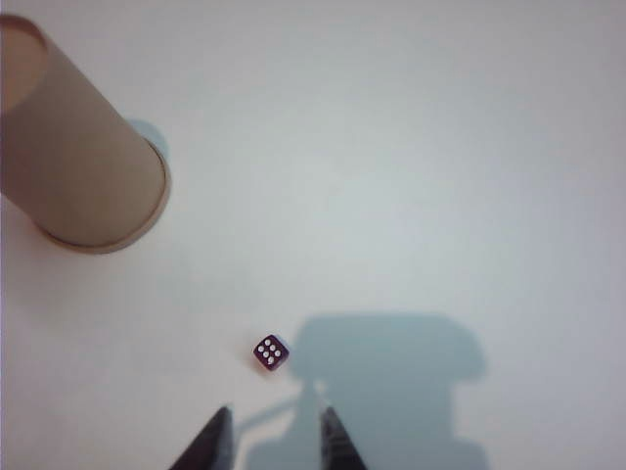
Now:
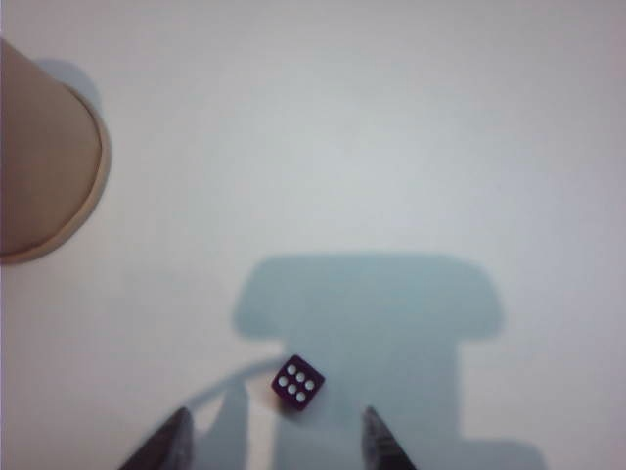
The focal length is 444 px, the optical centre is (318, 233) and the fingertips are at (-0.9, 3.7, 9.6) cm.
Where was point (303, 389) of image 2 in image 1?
[273, 355]
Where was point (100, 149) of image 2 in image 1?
[164, 184]
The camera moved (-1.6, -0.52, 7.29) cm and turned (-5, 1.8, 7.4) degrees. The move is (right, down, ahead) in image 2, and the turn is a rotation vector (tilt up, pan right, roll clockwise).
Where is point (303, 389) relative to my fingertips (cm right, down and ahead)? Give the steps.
Same point in image 1: (273, 355)
Lens distortion: small
With the camera's turn undone = (273, 355) rotated by (5, -1.8, -7.4) degrees = (273, 320)
Shift in y = 320 - 389 = -69 px
Pixels from centre = 320 - 233 = 87 px
Depth = (focal length * move down - pixels from centre * move ahead) / shift = (444 * (-0.52) - 87 * 7.29) / (-69) = (-230.88 - 634.23) / (-69) = -865.11 / (-69) = 12.5 cm
Right of the camera = (x - centre x) * depth / focal length = (303 - 318) * 12.5 / 444 = -0.4 cm
Down from the camera = (y - centre y) * depth / focal length = (389 - 233) * 12.5 / 444 = 4.4 cm
Offset = (right, down, depth) - fingertips = (-0.4, 4.4, 12.5) - (-0.9, 3.7, 9.6) = (0.5, 0.7, 2.9) cm
Between the fingers? no
